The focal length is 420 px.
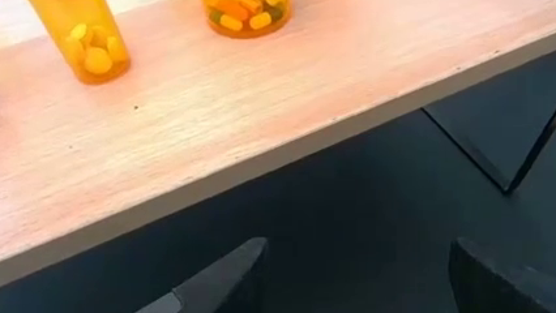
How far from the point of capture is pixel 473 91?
36.2 centimetres

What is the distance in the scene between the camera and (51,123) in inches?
6.49

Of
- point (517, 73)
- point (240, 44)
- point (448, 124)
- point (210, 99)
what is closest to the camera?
point (210, 99)

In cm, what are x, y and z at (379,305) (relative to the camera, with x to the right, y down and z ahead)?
(6.3, 9.3, 25.3)

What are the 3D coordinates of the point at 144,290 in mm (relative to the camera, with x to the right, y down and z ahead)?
(-86, 87, 276)

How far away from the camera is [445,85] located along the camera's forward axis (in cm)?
17.0

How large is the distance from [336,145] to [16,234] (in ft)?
0.795

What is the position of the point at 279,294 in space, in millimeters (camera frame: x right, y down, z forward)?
(2, 88, 264)

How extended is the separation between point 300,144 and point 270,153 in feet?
0.039

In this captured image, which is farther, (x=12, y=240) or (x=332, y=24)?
(x=332, y=24)

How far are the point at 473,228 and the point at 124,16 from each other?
247 mm

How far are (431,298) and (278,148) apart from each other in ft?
0.550

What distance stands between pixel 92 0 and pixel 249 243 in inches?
4.34

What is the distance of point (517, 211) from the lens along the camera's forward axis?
11.21 inches

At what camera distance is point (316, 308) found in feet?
0.841

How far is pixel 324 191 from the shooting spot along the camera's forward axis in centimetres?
31.2

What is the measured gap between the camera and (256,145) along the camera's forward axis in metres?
0.150

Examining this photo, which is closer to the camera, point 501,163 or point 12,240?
point 12,240

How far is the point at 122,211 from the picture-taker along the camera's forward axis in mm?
138

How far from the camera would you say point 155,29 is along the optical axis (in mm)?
199

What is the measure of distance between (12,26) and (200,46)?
90 millimetres

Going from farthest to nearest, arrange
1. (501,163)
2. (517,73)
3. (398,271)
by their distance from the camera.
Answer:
(517,73)
(501,163)
(398,271)

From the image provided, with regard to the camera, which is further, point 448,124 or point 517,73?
point 517,73
